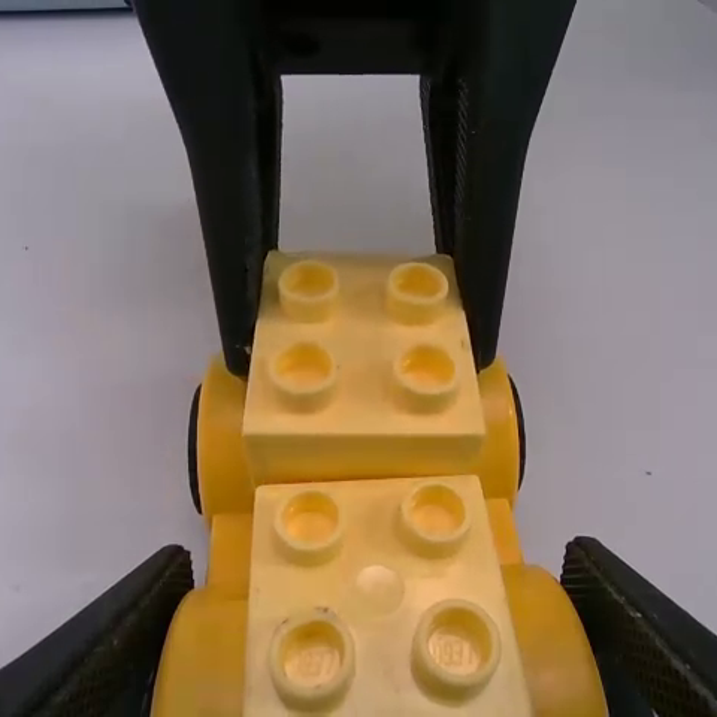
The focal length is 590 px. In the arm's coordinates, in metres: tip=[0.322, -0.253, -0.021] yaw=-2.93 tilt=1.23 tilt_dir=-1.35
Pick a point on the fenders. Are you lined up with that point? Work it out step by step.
Fenders: at (202, 666)
Going straight down, the gripper lands at: (378, 575)
Gap right in the picture: about -0.019 m
Gap up in the picture: about -0.019 m
Picture right, in the arm's axes = (cos(yaw), sin(yaw)) = (cos(-2.93), sin(-2.93)) = (-0.978, -0.210)
Picture up, in the arm's axes = (-sin(yaw), cos(yaw)) = (0.210, -0.978)
Move = gap right * picture right + gap up * picture up = -0.019 * (-0.978, -0.210) + (-0.019) * (0.210, -0.978) = (0.015, 0.023) m
Target = tip + move = (0.322, -0.253) + (0.015, 0.023) = (0.337, -0.230) m
Distance to move = sqrt(0.015^2 + 0.023^2) = 0.027 m
Lined up (within 0.02 m)? 0.027 >= 0.02, so no
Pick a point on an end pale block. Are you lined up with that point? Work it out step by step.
End pale block: at (360, 327)
Going straight down, the gripper lands at: (378, 575)
Gap right in the picture: about -0.001 m
Gap up in the picture: about 0.029 m
Picture right, in the arm's axes = (cos(yaw), sin(yaw)) = (cos(-2.93), sin(-2.93)) = (-0.978, -0.210)
Picture up, in the arm's axes = (-sin(yaw), cos(yaw)) = (0.210, -0.978)
Move = gap right * picture right + gap up * picture up = -0.001 * (-0.978, -0.210) + 0.029 * (0.210, -0.978) = (0.007, -0.028) m
Target = tip + move = (0.322, -0.253) + (0.007, -0.028) = (0.329, -0.281) m
Distance to move = sqrt(0.007^2 + (-0.028)^2) = 0.029 m
Lined up (within 0.02 m)? 0.029 >= 0.02, so no
